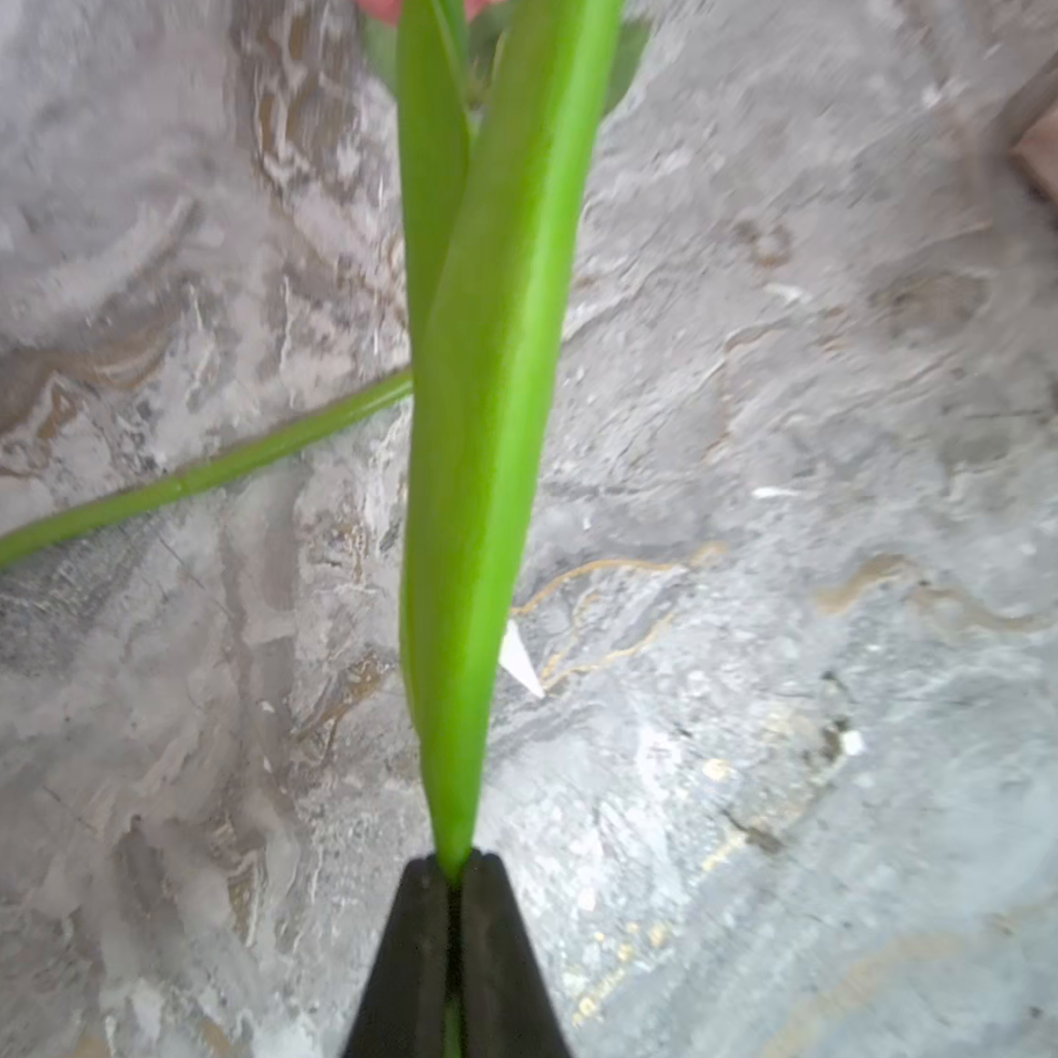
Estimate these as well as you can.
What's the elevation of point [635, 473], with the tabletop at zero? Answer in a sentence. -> Its height is 0.0 cm.
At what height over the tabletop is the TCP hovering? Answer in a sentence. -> The drop is 5.3 cm.
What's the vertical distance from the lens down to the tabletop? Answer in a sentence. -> It's 15.2 cm up.
